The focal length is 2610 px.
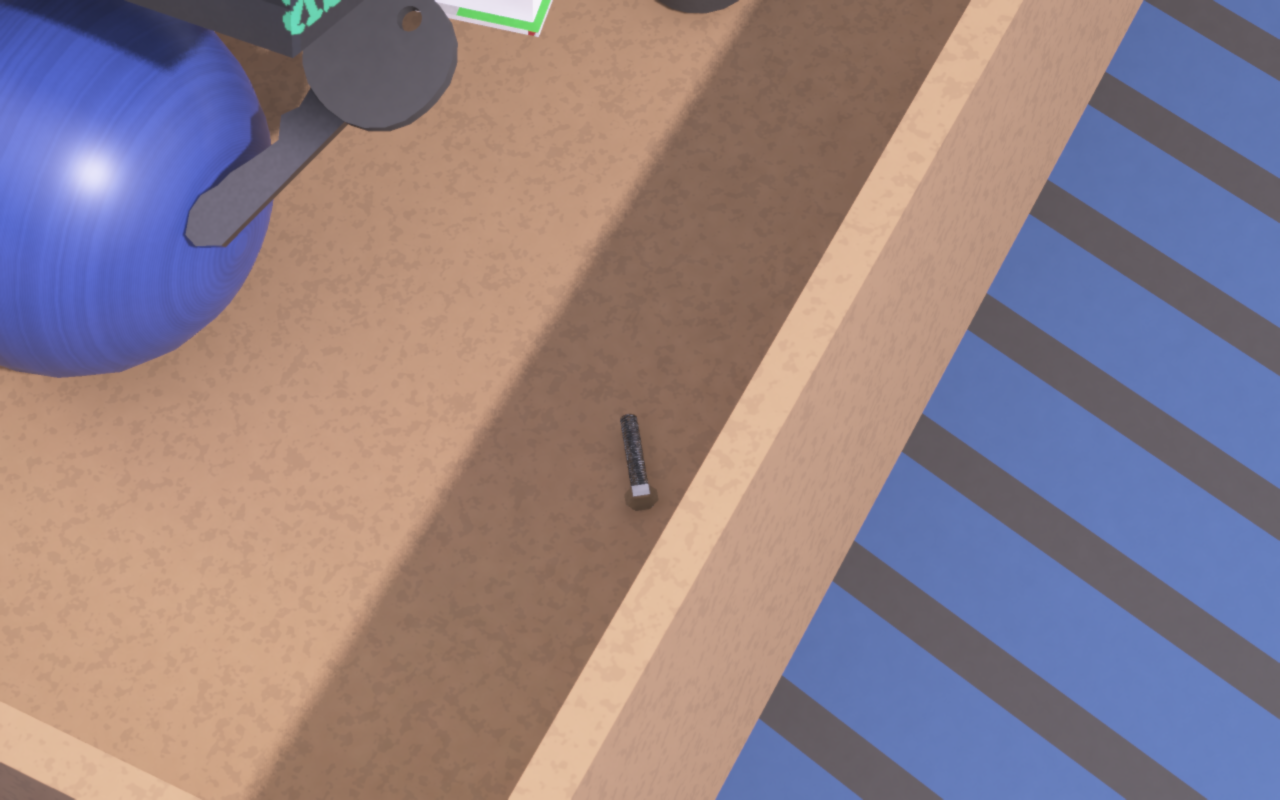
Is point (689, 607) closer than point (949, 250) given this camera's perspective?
Yes

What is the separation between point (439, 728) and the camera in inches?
16.05

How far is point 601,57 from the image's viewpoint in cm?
47.9

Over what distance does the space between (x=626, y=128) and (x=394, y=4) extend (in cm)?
7.8

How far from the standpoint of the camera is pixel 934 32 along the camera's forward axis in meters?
0.478

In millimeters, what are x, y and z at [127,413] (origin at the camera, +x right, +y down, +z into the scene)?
(-87, 2, 442)

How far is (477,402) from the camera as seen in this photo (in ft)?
1.443

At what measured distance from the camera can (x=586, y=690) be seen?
33.0 centimetres

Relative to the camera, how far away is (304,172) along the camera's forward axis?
0.468m

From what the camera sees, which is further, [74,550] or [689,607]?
[74,550]

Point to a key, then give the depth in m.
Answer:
[345,89], 0.401 m

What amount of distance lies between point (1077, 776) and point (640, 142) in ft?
0.461

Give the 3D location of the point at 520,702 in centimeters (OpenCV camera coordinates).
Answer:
(-1.9, 4.8, 41.0)

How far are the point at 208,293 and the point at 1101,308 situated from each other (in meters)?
0.151

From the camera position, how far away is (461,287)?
453mm

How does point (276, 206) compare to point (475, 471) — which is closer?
point (475, 471)

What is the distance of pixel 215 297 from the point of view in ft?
1.378

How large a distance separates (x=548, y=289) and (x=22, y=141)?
0.098 metres
